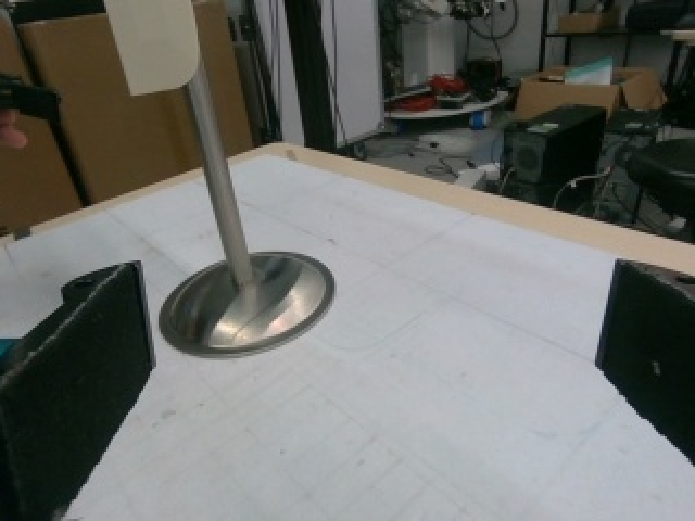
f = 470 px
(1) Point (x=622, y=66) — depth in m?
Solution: 3.095 m from the camera.
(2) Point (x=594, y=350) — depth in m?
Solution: 0.287 m from the camera.
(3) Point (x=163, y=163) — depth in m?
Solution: 1.989 m from the camera.
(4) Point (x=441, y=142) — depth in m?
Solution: 2.927 m from the camera.
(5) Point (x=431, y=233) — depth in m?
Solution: 0.455 m from the camera.
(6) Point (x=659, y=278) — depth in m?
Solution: 0.080 m from the camera.
